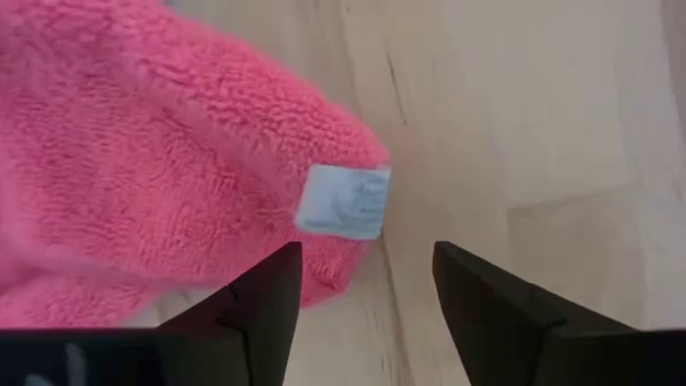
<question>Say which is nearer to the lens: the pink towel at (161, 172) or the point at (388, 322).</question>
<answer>I'd say the pink towel at (161, 172).</answer>
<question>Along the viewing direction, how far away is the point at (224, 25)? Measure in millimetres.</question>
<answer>Depth: 125 mm.</answer>
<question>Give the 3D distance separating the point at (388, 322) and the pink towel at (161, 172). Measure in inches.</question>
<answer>approx 3.8 in</answer>
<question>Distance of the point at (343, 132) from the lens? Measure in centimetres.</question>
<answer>Estimated at 10.2 cm.</answer>
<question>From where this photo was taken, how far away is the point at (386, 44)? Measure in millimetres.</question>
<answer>Close to 125 mm.</answer>
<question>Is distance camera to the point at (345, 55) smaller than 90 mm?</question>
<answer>no</answer>
